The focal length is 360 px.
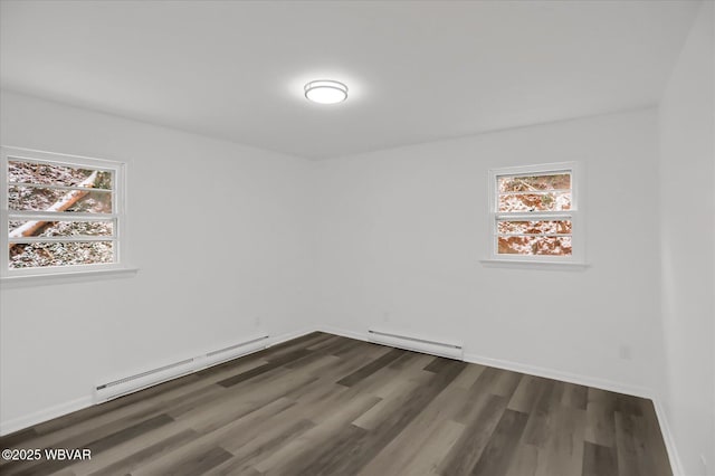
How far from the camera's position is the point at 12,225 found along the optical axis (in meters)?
2.90

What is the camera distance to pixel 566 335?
11.9 ft

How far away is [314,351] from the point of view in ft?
15.1

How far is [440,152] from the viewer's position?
14.4 ft

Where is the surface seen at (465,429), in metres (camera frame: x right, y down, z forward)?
(0.83, 1.47, 2.77)

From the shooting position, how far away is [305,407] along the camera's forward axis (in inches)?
124

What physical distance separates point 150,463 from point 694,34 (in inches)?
157

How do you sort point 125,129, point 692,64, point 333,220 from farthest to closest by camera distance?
point 333,220
point 125,129
point 692,64

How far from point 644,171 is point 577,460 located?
8.22ft

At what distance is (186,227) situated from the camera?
3.96 metres

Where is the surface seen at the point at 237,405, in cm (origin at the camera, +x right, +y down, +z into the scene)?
(-105, 146, 316)

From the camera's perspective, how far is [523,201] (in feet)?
13.0

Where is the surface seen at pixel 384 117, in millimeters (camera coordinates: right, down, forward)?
(263, -1154, 3477)

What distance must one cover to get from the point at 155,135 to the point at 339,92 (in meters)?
2.15

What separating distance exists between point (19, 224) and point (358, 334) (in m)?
3.85

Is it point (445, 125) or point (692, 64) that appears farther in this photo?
point (445, 125)

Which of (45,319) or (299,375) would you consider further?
(299,375)

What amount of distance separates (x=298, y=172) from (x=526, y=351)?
3.75 m

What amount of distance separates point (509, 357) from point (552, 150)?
223cm

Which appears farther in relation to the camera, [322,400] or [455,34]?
[322,400]

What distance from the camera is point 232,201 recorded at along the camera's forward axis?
444 centimetres

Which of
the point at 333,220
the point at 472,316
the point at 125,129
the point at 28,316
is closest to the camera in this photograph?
the point at 28,316

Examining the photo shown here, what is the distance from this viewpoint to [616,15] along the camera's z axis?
180 centimetres
